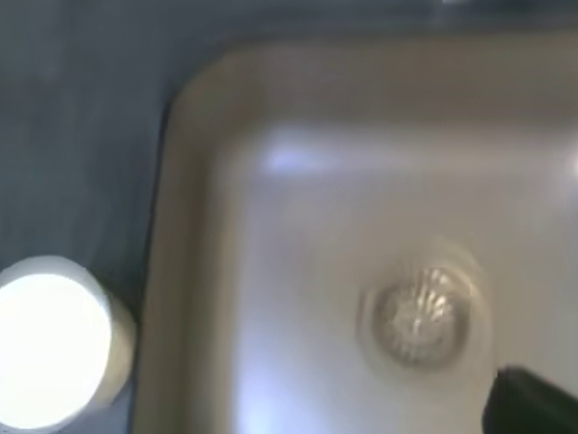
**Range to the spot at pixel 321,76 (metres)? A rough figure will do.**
0.42 m

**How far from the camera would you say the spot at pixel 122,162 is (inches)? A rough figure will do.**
16 in

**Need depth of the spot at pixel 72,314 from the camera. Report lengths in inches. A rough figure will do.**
10 in

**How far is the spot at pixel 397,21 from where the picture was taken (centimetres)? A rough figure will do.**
43 cm

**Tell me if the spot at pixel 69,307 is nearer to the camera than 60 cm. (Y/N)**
Y

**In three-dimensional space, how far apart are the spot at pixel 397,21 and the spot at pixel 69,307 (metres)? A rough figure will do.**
0.32 m

